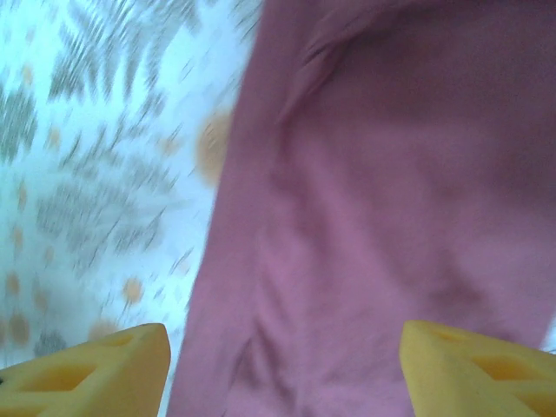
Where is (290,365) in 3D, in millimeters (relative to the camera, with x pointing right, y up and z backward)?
(6, -87, -187)

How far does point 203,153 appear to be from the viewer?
201 mm

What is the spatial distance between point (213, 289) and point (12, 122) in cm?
22.5

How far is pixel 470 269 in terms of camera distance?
14.9 centimetres

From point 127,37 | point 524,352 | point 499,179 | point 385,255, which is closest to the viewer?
point 524,352

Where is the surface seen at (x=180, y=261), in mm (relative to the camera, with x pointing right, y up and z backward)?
(-63, -33, -213)

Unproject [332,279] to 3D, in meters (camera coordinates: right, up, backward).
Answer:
(0.027, -0.036, -0.174)

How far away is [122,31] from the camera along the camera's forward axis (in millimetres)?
221

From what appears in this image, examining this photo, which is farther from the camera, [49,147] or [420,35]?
[49,147]

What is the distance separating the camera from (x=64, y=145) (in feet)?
0.822

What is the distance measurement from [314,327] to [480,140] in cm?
12.0

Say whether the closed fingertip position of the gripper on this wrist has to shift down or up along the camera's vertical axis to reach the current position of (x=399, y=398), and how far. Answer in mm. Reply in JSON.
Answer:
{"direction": "down", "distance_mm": 57}

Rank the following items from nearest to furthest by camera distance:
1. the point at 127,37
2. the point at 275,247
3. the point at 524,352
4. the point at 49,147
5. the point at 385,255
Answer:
the point at 524,352 → the point at 385,255 → the point at 275,247 → the point at 127,37 → the point at 49,147

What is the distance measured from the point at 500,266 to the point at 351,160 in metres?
0.080

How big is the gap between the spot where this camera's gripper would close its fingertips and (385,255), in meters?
0.087

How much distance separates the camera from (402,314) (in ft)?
0.530

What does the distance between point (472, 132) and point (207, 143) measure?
138 mm

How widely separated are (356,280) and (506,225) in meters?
0.070

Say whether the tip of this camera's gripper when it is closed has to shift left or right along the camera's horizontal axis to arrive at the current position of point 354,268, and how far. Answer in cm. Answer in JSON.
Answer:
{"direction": "right", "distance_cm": 3.6}

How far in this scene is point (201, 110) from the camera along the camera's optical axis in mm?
200

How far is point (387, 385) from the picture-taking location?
166 mm

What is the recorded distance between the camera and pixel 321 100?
171mm

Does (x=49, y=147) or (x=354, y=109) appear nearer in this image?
(x=354, y=109)

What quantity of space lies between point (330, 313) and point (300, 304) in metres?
0.017

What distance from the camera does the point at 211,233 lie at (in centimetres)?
20.3

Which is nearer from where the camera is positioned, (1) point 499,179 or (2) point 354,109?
(1) point 499,179

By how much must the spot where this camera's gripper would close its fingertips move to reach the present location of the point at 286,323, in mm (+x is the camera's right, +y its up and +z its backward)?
(2, -28, -93)
